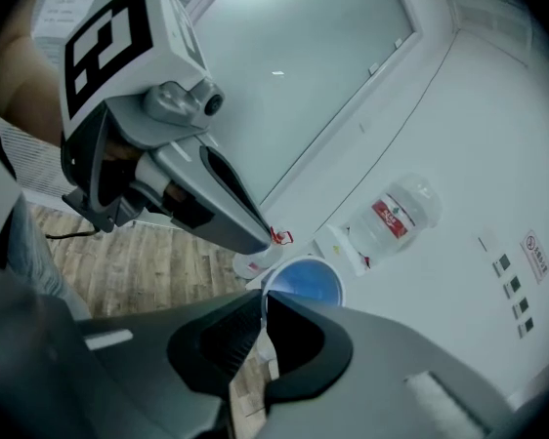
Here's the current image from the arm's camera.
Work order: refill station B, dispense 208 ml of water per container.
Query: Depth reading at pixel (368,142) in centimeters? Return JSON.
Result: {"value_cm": 87.3}
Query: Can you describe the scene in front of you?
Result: I see an indoor space with pale walls and a wood-look floor, viewed at a tilt. Dark gripper jaws reach in from the bottom, and another gripper-like device with a black-and-white square marker is at the upper left. A clear plastic container with a red label and a round, open container are near the middle, and part of a person is visible at the left edge.
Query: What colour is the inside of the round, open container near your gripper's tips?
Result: It is blue.
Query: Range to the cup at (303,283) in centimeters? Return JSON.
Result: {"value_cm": 14.2}
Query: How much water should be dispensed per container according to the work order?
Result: The work order says 208 ml per container.
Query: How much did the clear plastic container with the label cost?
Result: I can't tell its price from the photo.
